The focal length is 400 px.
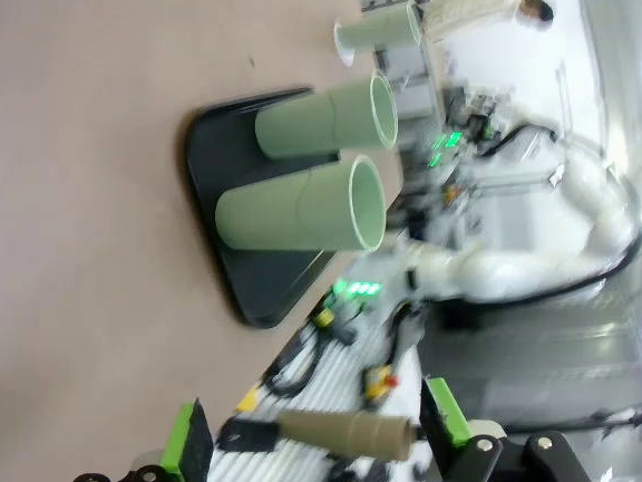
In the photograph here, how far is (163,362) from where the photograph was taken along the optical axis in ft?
1.051

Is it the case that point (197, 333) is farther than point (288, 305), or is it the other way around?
point (288, 305)

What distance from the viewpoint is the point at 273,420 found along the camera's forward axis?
27.23 inches

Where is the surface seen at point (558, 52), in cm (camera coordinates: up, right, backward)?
(147.8, 186.8, -255.7)

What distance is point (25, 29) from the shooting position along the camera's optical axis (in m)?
0.200

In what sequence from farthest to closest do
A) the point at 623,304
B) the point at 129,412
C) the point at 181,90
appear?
1. the point at 623,304
2. the point at 181,90
3. the point at 129,412

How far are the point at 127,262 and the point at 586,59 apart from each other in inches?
137.86

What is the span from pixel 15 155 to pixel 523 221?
3.193 metres

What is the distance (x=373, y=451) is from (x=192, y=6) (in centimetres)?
66.7

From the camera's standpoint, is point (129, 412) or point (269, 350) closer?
point (129, 412)

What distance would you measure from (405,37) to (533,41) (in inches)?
103.94

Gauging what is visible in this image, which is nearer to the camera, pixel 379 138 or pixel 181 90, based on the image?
pixel 181 90

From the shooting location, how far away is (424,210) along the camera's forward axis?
2.050 metres

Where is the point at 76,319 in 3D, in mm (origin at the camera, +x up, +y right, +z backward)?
(-55, -173, -246)

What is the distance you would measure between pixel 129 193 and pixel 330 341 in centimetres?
70.9

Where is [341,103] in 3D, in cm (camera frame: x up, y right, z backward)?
(14.1, 2.1, -39.9)

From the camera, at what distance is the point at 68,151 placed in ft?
0.805

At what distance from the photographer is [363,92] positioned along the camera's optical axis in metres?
0.390

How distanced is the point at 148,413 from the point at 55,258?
0.151 m

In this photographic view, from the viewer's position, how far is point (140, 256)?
0.308m

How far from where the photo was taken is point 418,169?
6.769ft

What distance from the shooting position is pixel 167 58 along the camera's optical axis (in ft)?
1.115

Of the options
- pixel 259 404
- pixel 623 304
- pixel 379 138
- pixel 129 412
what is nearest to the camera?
pixel 129 412
